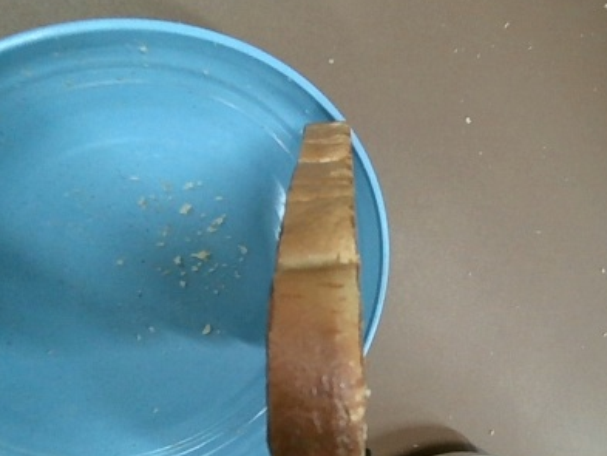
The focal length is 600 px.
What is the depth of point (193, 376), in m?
0.256
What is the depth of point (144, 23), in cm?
18.0
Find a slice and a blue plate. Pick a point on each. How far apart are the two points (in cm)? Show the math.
Slice: pixel (318, 396), depth ≈ 10.8 cm
Blue plate: pixel (74, 187), depth ≈ 20.6 cm
Offset in the image plane ≈ 10.4 cm
Depth offset = 20.6 − 10.8 = 9.8 cm
Straight-line distance = √(offset in the image plane² + depth offset²) = √(10.4² + 9.8²) = 14.3 cm
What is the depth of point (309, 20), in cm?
23.7
